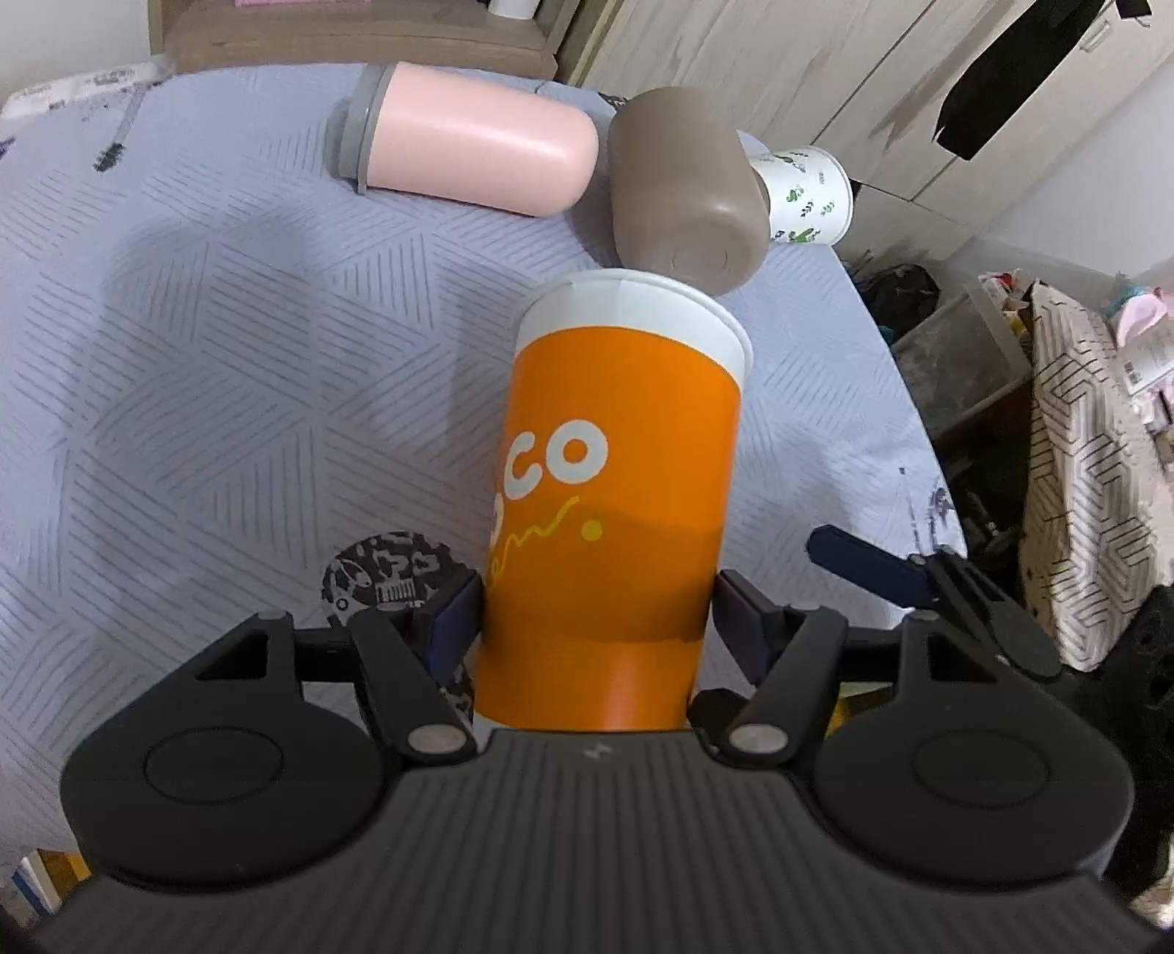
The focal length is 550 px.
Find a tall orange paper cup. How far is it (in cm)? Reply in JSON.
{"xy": [624, 477], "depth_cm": 12.9}
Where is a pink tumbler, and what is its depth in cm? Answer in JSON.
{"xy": [478, 150], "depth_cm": 20.8}
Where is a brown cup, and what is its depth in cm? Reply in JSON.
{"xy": [683, 198], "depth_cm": 21.4}
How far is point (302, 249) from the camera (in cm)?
20.2
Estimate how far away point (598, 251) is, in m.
0.269
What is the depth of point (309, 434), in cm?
17.6
